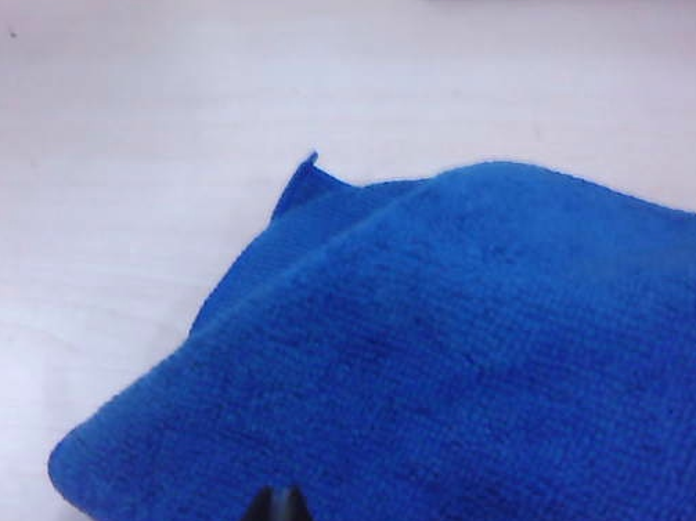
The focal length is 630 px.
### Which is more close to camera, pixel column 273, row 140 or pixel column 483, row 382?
Pixel column 483, row 382.

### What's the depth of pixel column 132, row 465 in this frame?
5.9 inches.

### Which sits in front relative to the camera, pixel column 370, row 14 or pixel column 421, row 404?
Pixel column 421, row 404.

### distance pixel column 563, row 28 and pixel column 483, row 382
9.2 inches.

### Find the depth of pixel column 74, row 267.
9.3 inches.

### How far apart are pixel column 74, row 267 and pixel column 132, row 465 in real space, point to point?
4.4 inches.

